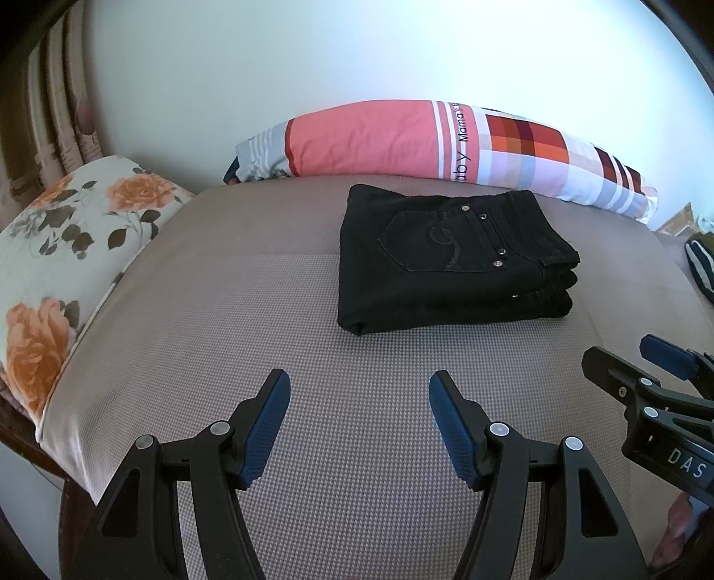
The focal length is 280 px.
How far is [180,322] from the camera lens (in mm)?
272

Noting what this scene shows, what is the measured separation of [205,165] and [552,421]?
2.793ft

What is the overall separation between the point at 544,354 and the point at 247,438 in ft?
0.843

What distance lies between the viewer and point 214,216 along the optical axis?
0.443 metres

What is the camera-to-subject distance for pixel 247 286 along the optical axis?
0.305 m

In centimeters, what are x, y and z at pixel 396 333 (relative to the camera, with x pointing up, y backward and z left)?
(-2.8, -24.8, -3.4)

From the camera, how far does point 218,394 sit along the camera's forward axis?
211 millimetres

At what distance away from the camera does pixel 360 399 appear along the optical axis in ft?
0.678

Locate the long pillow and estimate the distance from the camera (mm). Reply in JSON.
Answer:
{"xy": [446, 142], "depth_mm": 409}

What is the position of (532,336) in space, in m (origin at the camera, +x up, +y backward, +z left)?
(-0.034, -0.232, -0.172)

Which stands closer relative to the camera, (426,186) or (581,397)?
(581,397)

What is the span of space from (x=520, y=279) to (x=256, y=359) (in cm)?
26.0

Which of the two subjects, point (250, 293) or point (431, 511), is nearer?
point (431, 511)

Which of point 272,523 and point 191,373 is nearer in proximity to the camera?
point 272,523

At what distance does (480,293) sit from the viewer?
9.13 inches

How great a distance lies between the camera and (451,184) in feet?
1.525

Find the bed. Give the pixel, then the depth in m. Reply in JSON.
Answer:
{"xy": [267, 312], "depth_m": 0.275}

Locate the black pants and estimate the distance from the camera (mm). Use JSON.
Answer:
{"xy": [450, 263], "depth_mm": 269}

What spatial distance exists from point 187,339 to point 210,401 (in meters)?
0.087

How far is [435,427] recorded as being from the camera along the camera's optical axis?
7.29 inches
